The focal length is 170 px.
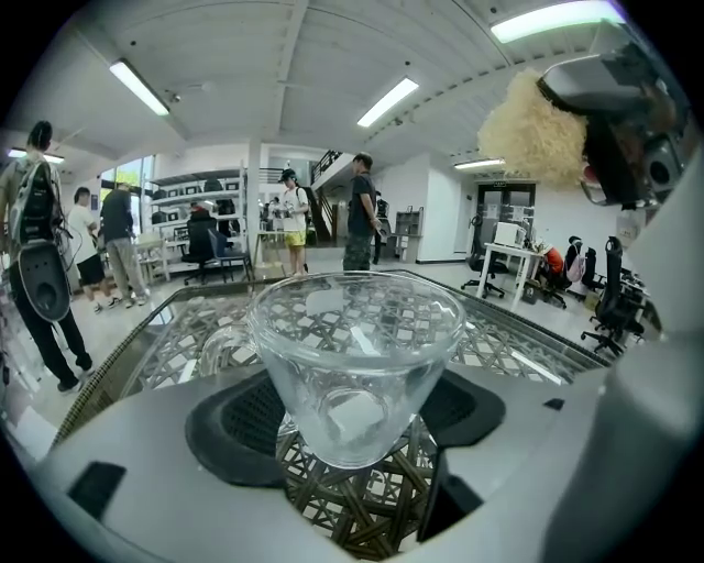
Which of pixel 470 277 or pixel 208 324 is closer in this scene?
pixel 208 324

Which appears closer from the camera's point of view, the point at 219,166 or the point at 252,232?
the point at 252,232

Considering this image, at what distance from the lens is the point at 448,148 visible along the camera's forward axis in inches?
110.34

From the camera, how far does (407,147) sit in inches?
119.65

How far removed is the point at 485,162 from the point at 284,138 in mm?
4053

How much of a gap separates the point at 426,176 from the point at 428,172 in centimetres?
11.2

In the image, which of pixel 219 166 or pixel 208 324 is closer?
pixel 208 324

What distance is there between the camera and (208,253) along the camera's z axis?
199.4 centimetres

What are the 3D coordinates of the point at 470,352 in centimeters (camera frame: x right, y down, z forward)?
(15.4, 9.3, 18.0)

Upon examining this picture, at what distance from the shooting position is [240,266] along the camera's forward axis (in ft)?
9.21

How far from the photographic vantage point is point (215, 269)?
2.45 m

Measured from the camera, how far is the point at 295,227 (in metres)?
2.20

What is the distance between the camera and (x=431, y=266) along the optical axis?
3685mm

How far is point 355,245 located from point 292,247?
3.897 ft

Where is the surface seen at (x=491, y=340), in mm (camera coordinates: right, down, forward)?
(207, 88, 197)

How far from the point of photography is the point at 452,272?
3.29m

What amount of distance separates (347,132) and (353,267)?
302.0cm
